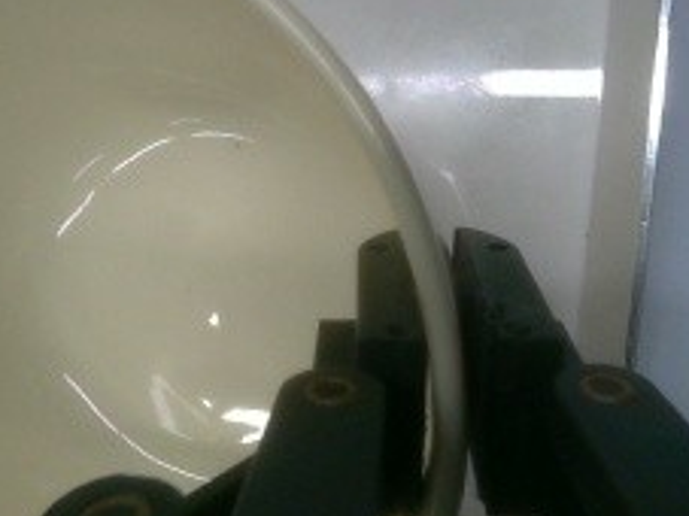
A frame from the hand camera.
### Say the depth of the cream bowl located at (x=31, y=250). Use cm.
~16.9 cm

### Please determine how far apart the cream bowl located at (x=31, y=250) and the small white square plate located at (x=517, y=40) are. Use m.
~0.128 m

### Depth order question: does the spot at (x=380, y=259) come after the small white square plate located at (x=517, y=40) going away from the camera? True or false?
false

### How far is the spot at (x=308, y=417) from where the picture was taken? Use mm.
~66 mm

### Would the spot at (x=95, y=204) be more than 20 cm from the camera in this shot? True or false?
false

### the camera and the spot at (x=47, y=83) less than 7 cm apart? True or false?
false

